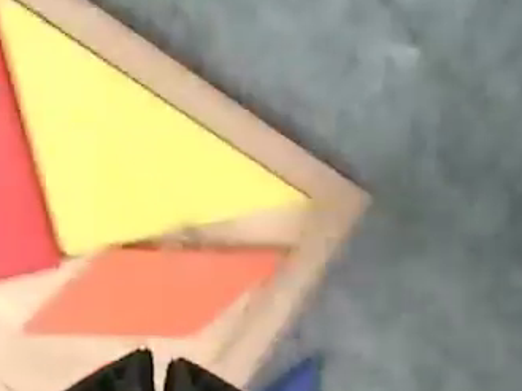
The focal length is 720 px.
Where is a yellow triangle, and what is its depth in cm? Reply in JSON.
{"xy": [132, 170], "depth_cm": 19.4}
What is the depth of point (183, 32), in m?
0.20
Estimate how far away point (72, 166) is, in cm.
19.3
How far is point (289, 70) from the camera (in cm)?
20.0
